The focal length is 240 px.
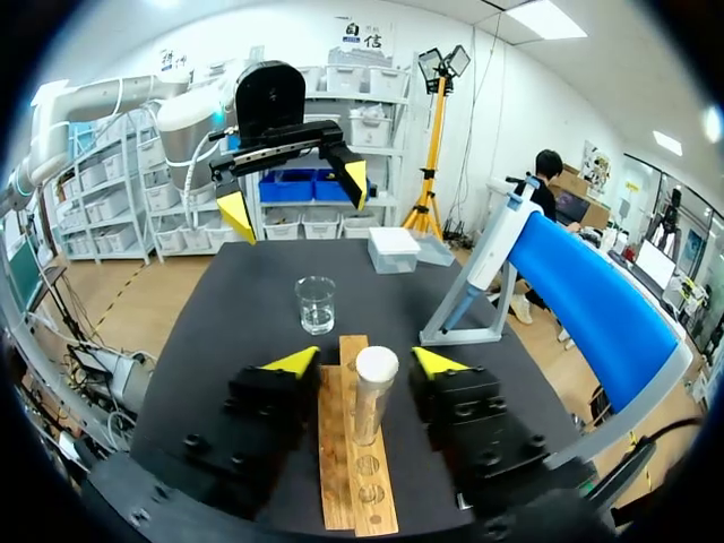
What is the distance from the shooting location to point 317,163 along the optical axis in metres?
2.13

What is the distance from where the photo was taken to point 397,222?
2164 millimetres

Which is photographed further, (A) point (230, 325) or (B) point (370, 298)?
(B) point (370, 298)

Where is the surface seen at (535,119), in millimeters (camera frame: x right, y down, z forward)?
(2162, -1861, 2048)

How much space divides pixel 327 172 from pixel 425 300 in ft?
6.08

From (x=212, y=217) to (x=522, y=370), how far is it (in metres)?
2.39

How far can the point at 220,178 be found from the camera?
0.538ft

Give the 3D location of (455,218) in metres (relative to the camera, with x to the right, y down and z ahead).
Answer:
(1.037, -0.538, 2.630)

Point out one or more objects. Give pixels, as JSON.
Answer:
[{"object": "tube", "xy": [371, 389]}]

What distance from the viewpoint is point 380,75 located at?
4.370ft

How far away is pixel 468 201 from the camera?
2.54 m

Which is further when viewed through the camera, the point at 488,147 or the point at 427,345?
the point at 488,147

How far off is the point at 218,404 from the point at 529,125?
3.52 meters

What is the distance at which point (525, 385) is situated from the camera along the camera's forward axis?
30.4 cm

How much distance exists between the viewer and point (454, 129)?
2.08 metres

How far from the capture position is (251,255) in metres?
0.60

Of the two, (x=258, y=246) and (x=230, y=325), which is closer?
(x=230, y=325)

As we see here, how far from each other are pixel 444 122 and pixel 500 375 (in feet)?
7.94
